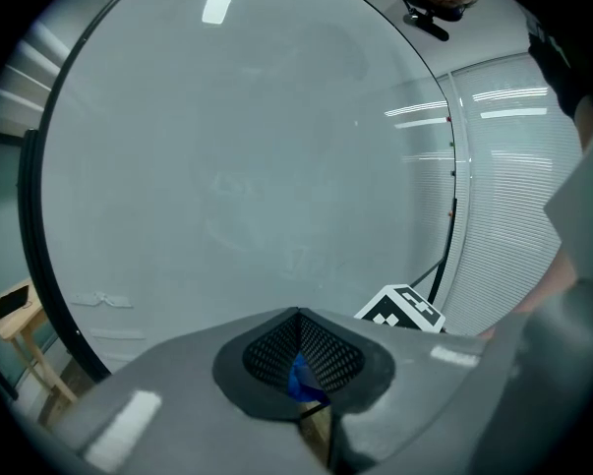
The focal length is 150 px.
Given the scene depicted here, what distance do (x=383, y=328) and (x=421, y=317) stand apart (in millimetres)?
86

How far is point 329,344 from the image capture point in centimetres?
7.0

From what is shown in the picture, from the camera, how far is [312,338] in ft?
0.279

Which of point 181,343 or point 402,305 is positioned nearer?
point 181,343

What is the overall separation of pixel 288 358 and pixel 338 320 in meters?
0.047

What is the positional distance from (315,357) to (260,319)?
0.044 m

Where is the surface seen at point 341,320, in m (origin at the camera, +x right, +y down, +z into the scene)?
(0.027, 0.051, 0.082)

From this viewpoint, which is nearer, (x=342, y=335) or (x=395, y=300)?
(x=342, y=335)

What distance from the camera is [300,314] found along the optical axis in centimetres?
9.6

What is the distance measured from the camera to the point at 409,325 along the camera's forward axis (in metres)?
0.107

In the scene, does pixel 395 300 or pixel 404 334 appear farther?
pixel 395 300

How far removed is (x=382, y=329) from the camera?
0.066 meters

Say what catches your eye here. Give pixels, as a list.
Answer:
- wooden stool (16, 321)

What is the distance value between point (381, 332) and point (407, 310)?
0.081m

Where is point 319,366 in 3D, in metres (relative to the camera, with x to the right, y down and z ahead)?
(0.014, 0.083, 0.078)

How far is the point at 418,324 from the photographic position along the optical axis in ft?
0.340

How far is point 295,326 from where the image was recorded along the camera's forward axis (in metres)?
0.097

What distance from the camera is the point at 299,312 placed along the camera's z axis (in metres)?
0.096
